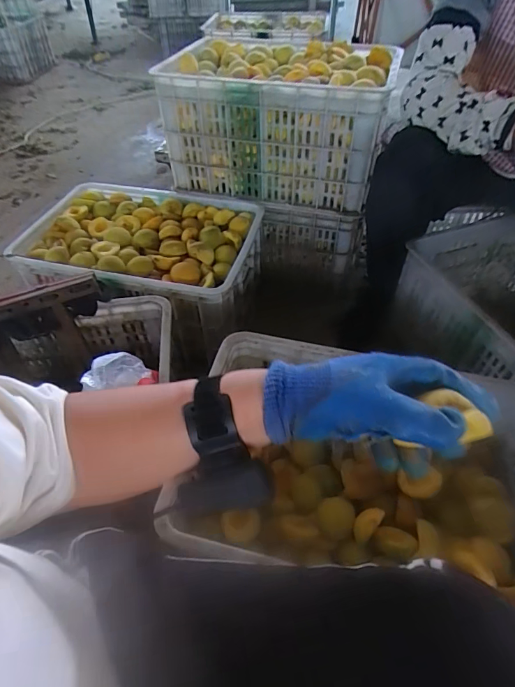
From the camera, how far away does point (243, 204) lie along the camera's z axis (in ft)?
3.303

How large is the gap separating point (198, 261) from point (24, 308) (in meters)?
0.354

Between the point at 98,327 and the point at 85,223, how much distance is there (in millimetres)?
345

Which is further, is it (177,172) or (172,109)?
(177,172)

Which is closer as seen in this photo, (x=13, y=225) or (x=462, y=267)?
(x=462, y=267)

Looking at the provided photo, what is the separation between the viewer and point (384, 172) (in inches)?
34.29

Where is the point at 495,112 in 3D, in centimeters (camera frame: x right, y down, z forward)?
(37.6, -36.4, 62.7)

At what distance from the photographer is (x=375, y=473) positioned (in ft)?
2.043

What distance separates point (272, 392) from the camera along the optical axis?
288mm

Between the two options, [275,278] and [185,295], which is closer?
[185,295]

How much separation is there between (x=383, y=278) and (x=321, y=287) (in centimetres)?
18.2

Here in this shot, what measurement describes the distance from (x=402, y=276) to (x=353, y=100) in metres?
0.407

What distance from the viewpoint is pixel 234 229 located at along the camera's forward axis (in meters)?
0.934

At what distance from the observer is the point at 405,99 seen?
76.1 cm

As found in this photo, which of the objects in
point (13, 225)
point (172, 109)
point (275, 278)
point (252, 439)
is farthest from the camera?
point (13, 225)

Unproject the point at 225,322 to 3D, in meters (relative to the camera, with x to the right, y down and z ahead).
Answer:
(-0.071, -0.046, 0.866)

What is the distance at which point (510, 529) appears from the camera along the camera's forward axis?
1.988ft

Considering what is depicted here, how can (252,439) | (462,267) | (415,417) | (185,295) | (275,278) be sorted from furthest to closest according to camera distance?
(275,278) > (462,267) > (185,295) > (252,439) > (415,417)

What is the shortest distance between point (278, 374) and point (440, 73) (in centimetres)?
73.6

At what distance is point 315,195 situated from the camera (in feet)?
3.188

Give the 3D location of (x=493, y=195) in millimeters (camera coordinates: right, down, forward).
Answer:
(565, -356, 952)

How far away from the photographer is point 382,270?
3.441 ft
